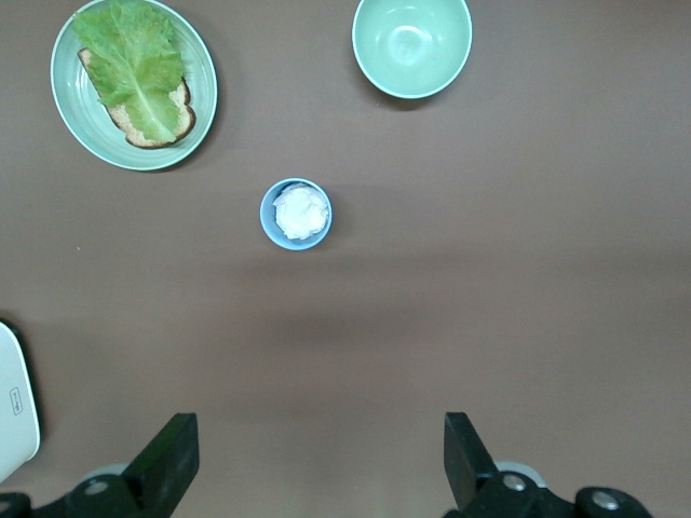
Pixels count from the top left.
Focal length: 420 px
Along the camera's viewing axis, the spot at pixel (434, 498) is 659 millimetres out.
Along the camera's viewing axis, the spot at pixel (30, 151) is 542 millimetres out.
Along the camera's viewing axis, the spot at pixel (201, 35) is 514 millimetres out.
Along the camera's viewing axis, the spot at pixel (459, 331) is 598 millimetres out.
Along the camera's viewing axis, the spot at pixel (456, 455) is 132 millimetres out.
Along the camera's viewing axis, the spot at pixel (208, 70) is 507 millimetres out.
